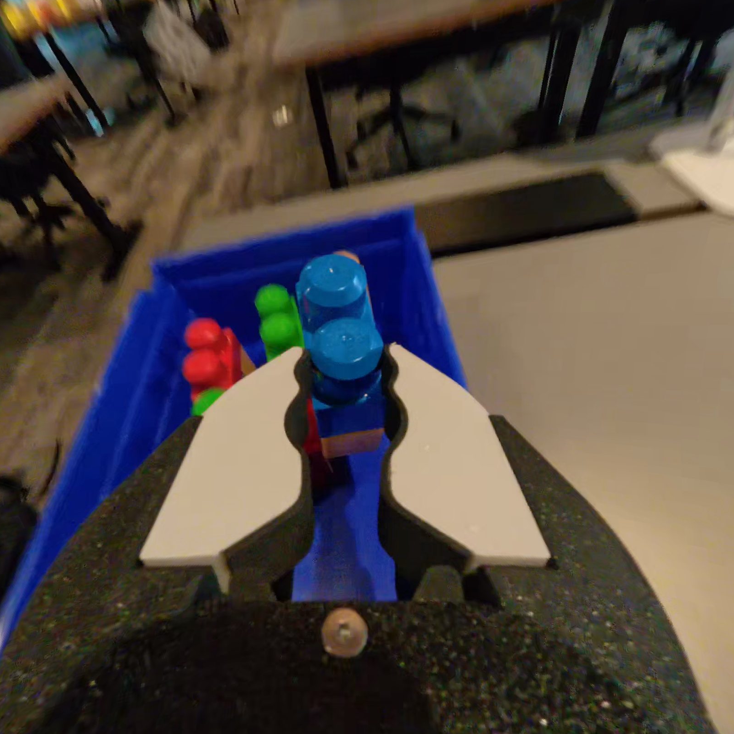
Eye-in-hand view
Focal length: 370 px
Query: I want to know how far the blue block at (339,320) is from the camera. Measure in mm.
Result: 131 mm
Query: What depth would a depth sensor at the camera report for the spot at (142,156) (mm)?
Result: 2973 mm
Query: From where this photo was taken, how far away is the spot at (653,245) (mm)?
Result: 361 mm
